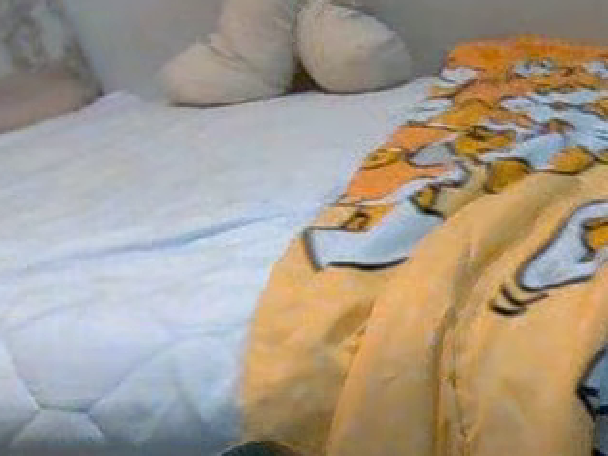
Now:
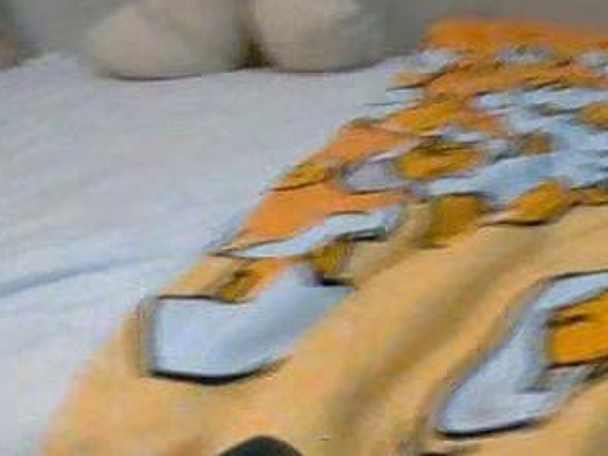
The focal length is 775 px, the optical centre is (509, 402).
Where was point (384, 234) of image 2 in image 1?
[459, 183]
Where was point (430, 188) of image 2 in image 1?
[481, 158]
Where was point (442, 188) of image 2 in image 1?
[491, 157]
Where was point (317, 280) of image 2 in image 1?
[419, 211]
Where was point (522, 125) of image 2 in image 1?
[542, 117]
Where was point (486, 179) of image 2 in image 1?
[522, 150]
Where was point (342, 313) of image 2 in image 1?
[444, 228]
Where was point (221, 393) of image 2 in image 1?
[371, 278]
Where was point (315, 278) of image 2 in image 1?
[417, 210]
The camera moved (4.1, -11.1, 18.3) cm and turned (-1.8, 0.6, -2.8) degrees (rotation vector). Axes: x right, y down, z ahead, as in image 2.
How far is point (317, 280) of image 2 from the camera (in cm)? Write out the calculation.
Match in image 1: (419, 211)
Lens distortion: small
Corrected for the turn = (419, 211) rotated by (1.8, -0.6, 2.8) degrees = (420, 180)
Disparity in x = 420 - 317 = 103 px
Pixels from centre = 420 - 509 = -89 px
Depth = (focal length · move right - pixels from centre · move ahead) / disparity = (775 · 4.1 - (-89) · 18.3) / 103 = (3177.5 - (-1628.7)) / 103 = 4806.2 / 103 = 46.7 cm
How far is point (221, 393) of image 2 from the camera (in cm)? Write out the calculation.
Match in image 1: (371, 278)
Lens distortion: small
Corrected for the turn = (371, 278) rotated by (1.8, -0.6, 2.8) degrees = (369, 246)
Disparity in x = 369 - 221 = 148 px
Pixels from centre = 369 - 509 = -140 px
Depth = (focal length · move right - pixels from centre · move ahead) / disparity = (775 · 4.1 - (-140) · 18.3) / 148 = (3177.5 - (-2562)) / 148 = 5739.5 / 148 = 38.8 cm
